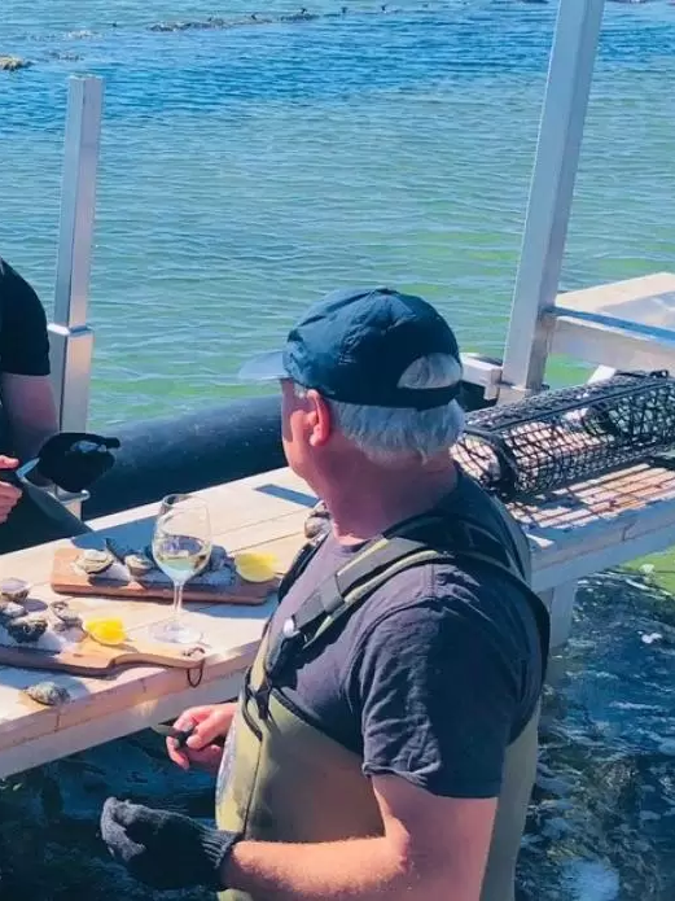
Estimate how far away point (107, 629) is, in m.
3.707
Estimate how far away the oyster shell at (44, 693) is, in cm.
339.3
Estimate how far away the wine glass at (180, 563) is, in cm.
364.5
